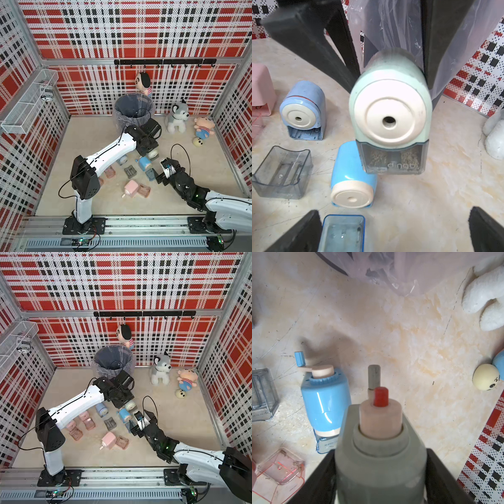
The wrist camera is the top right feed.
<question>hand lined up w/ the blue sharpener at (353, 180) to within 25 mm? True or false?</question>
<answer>False.</answer>
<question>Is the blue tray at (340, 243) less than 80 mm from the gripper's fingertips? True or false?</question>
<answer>False.</answer>
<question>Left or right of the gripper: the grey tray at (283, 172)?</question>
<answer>Left.</answer>
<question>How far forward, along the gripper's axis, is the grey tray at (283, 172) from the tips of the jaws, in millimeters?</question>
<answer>131 mm.</answer>
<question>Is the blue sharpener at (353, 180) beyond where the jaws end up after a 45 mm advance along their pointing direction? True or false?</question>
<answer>True.</answer>
